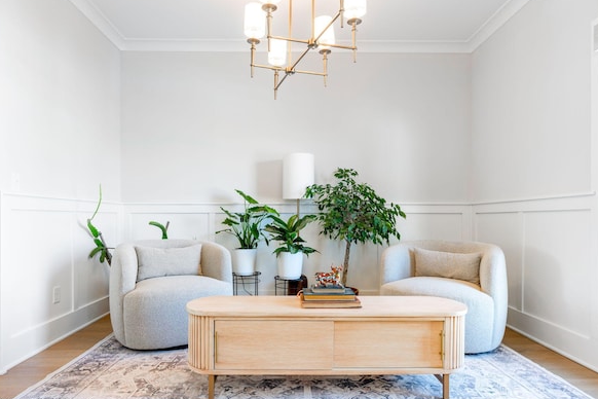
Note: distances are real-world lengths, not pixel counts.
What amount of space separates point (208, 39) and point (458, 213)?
3238mm

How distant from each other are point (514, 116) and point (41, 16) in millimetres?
3819

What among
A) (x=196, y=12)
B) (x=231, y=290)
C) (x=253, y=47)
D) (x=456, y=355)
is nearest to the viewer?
(x=456, y=355)

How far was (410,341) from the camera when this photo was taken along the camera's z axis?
2.05 m

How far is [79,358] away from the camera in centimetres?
266

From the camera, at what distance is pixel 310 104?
4.36 metres

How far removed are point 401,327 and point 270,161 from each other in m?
2.64

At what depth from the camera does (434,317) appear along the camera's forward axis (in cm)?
204

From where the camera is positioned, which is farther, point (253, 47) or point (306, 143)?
point (306, 143)

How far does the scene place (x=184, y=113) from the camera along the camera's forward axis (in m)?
4.35

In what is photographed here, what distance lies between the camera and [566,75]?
110 inches

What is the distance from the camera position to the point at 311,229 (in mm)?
4299

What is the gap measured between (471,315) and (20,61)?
3.43m

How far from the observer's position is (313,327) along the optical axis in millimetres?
2036

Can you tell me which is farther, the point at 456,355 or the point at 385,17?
the point at 385,17

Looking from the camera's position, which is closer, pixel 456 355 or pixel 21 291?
pixel 456 355

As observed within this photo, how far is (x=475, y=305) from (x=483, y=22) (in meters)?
2.73

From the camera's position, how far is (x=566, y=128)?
2.80 m

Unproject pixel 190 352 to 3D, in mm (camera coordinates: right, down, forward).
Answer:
(-560, 790, 2091)

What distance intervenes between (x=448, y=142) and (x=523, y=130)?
1.03 m

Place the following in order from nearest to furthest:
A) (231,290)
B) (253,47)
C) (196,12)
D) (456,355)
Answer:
(456,355) < (253,47) < (231,290) < (196,12)

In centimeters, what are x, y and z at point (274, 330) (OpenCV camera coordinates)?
(-12, 66, 203)

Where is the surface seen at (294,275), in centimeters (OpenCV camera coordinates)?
(-4, 72, 386)
